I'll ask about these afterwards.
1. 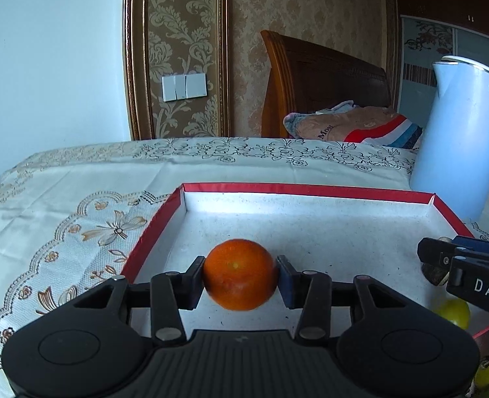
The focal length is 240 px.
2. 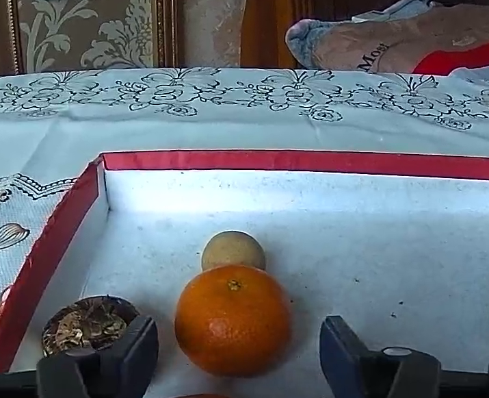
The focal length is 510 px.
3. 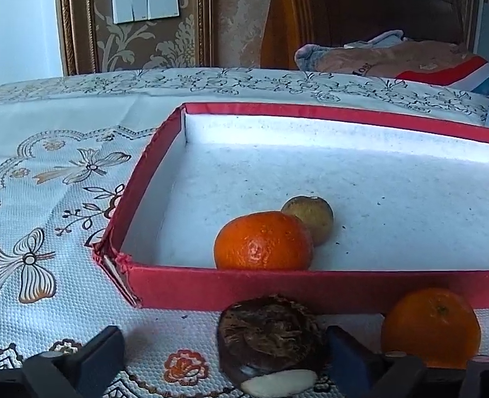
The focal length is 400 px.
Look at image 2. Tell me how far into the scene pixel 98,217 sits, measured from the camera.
10.1 in
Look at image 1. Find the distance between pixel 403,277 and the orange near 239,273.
6.2 in
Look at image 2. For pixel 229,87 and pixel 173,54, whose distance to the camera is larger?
pixel 173,54
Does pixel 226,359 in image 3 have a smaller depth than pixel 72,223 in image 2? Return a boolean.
true
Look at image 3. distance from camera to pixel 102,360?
4.4 in
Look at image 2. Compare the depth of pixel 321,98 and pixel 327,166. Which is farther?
pixel 321,98
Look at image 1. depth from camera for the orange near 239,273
4.9 in
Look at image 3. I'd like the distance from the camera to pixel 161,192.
9.6 in
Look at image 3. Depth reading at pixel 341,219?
9.5 in
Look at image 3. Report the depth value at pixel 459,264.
8.2 in
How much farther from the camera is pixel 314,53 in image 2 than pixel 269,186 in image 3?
30.2 in
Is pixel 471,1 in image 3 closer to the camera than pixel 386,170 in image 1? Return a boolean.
false
